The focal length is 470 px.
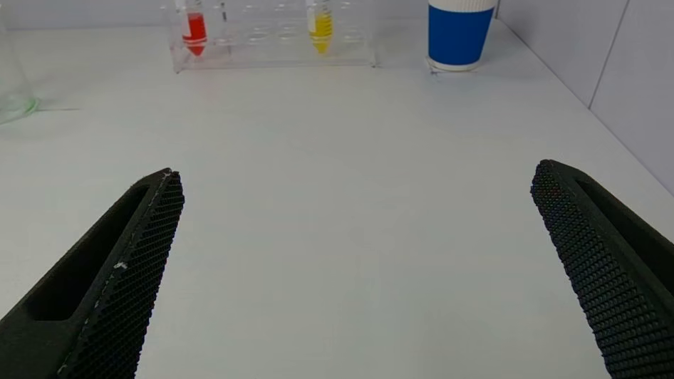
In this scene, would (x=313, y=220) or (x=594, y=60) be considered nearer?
(x=313, y=220)

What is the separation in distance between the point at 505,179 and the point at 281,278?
19.5cm

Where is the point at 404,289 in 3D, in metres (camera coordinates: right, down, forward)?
(0.040, 0.060, 0.277)

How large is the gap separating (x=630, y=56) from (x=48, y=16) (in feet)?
2.429

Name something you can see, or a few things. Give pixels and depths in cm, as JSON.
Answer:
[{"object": "yellow-pigment tube", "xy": [321, 30], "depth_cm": 52.8}, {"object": "red-pigment tube", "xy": [196, 32], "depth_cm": 52.9}]

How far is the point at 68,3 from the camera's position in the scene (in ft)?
2.173

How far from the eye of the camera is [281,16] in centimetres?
67.8

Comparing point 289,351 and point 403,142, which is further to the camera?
point 403,142

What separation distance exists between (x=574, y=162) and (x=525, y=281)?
0.151m

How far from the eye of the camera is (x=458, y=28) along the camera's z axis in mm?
493

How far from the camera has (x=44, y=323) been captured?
74 millimetres

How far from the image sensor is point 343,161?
15.25 inches

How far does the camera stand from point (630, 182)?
1.194ft

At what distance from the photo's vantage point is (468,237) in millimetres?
314

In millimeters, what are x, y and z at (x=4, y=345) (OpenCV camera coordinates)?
(-52, 24, 70)

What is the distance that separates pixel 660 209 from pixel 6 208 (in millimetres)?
482

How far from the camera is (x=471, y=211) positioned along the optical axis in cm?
33.6

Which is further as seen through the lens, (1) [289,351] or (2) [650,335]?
(1) [289,351]
